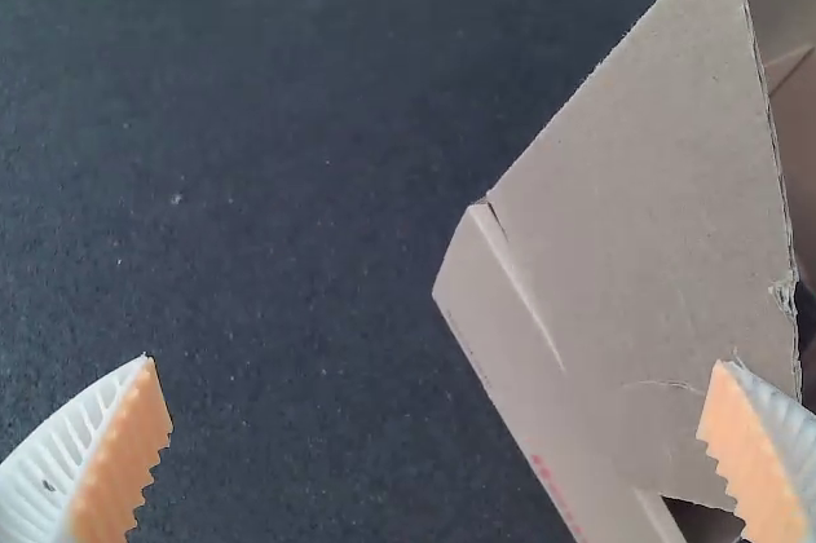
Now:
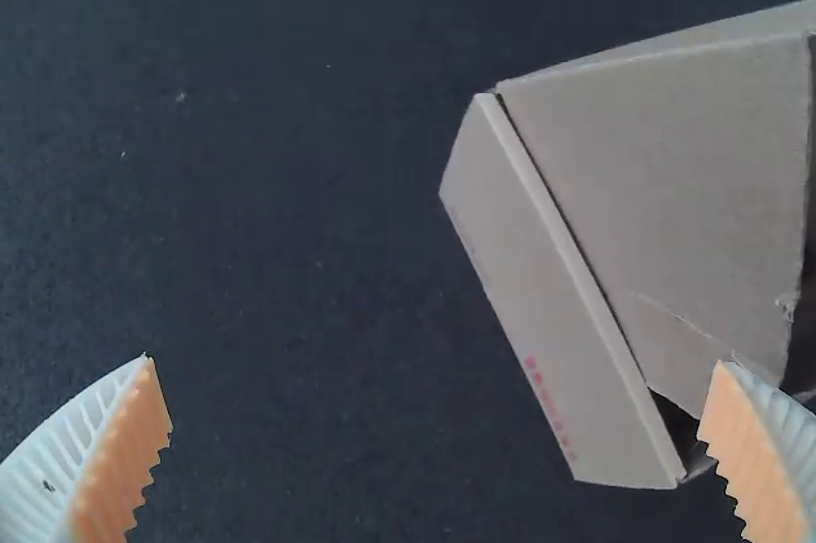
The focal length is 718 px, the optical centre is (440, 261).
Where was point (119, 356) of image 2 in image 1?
hidden
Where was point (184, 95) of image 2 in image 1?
[179, 196]
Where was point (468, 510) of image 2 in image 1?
out of view
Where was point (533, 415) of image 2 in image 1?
[542, 507]
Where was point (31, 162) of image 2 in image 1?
[28, 267]
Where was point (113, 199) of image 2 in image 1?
[112, 307]
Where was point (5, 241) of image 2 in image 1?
[8, 347]
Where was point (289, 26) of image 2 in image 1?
[279, 122]
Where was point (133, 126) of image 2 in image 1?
[128, 231]
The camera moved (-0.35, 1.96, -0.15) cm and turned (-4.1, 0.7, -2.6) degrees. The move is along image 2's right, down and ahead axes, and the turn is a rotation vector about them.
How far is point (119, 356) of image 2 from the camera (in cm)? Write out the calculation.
Same point in image 1: hidden, so can't triangulate
Depth ≈ 25.4 cm
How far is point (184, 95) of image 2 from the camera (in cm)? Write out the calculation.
Same point in image 1: (179, 196)
Lens distortion: too large to triangulate
Depth ≈ 28.7 cm
